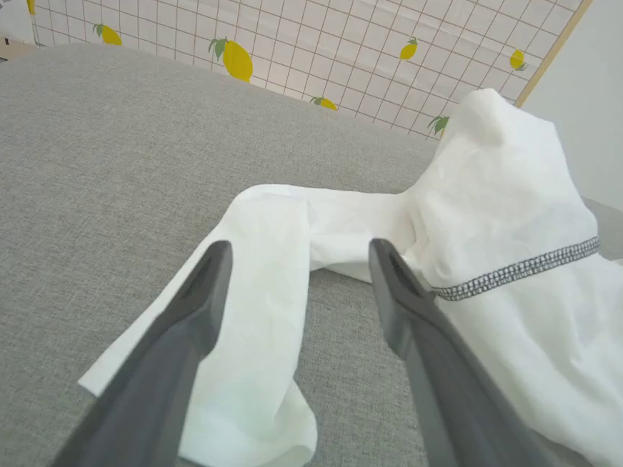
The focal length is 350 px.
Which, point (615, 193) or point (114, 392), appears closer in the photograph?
point (114, 392)

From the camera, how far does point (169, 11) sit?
0.80 m

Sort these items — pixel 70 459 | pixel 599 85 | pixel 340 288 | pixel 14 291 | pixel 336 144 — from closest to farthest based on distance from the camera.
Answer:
pixel 70 459 < pixel 14 291 < pixel 340 288 < pixel 336 144 < pixel 599 85

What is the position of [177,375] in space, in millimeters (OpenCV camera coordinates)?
(-26, 28, 67)

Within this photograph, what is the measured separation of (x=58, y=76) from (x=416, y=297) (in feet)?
1.21

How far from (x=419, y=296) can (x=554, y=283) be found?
13.0 cm

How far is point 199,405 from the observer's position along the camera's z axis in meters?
0.14

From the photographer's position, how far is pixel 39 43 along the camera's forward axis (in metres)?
0.88

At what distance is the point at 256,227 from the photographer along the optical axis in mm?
178

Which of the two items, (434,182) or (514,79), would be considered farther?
(514,79)

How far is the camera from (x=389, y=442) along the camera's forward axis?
154mm

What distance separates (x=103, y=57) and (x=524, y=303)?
0.43 m

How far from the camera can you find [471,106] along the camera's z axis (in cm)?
21.1

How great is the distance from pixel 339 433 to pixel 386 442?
0.02m

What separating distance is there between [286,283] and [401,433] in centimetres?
8.4

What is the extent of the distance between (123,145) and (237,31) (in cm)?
71.4

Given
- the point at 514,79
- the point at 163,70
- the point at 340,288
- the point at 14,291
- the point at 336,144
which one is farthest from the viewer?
the point at 514,79

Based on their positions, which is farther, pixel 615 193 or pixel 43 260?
pixel 615 193

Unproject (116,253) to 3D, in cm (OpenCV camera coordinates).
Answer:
(-10.3, 1.1, 17.8)

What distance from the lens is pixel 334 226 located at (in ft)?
0.71

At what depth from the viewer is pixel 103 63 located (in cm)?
33.8

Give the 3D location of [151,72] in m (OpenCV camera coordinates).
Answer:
(-0.168, -0.170, 0.350)

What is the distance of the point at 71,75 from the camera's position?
304mm
